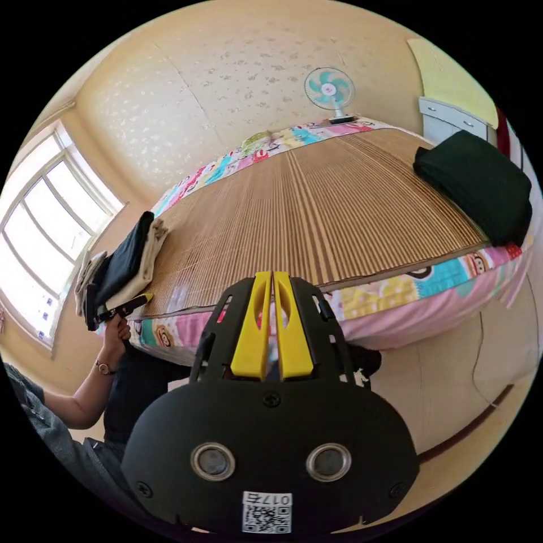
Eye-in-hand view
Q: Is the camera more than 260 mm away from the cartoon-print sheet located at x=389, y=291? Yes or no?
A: No
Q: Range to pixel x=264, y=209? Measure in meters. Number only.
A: 0.397
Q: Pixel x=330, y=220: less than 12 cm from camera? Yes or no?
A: No
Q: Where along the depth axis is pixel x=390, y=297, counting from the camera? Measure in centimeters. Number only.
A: 17.3
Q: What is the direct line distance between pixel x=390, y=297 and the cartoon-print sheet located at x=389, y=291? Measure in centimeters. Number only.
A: 0.8
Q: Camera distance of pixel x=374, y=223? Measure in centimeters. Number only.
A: 24.3
